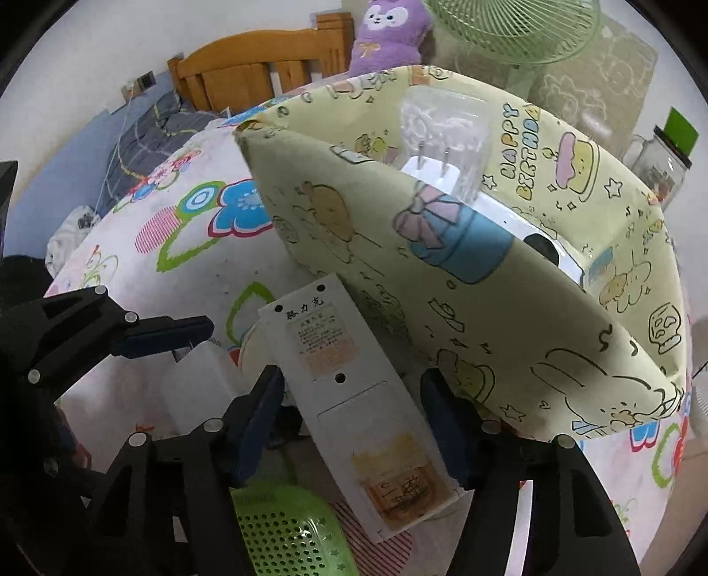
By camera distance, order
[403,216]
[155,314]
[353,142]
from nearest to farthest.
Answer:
[403,216] < [353,142] < [155,314]

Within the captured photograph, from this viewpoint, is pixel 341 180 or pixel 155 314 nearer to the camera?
pixel 341 180

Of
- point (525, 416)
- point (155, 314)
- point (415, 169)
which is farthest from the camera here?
point (155, 314)

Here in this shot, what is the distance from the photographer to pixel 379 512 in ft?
0.27

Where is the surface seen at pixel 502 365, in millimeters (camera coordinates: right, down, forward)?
(52, 21, 83)

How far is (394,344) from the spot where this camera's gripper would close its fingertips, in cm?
3.0

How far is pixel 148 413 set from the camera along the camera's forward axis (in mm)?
128

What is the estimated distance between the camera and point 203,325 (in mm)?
130

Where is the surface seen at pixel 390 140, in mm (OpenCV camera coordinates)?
(27, -116, 167)

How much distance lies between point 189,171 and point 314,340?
278mm

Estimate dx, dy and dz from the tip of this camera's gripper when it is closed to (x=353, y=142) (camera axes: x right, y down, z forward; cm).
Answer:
(0.0, -13.1, 1.2)

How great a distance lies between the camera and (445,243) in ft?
0.20

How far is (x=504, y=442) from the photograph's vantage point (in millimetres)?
64

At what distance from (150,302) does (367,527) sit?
203mm

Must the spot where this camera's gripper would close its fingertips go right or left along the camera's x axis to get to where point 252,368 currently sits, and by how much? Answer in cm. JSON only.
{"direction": "left", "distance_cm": 5.3}

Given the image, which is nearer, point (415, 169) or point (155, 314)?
point (415, 169)

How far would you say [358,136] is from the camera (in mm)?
141

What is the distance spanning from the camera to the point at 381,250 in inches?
3.32

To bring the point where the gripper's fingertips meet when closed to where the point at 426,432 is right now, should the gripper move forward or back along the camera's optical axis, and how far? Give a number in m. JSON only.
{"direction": "back", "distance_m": 0.032}

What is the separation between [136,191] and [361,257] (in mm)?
347

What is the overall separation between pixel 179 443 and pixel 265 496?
6.7 centimetres

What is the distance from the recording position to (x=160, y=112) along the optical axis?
2.329ft

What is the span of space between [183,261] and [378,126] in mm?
174

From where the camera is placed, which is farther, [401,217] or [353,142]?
[353,142]

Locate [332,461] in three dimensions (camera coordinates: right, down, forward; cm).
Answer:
(-0.8, 6.2, 9.4)

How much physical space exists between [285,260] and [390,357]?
0.09 metres

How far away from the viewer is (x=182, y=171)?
0.829 feet
